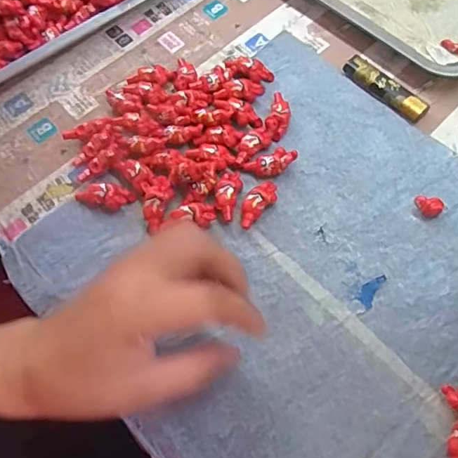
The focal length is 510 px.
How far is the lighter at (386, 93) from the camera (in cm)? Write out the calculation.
Opposite edges: (347, 61), (423, 116)
True size ≈ 8.1 cm
Size in pixels = √((423 - 347)² + (116 - 61)²) = 94 px
Distance from the camera = focal length · true size / size in pixels = 510 · 8.1 / 94 = 43.9 cm
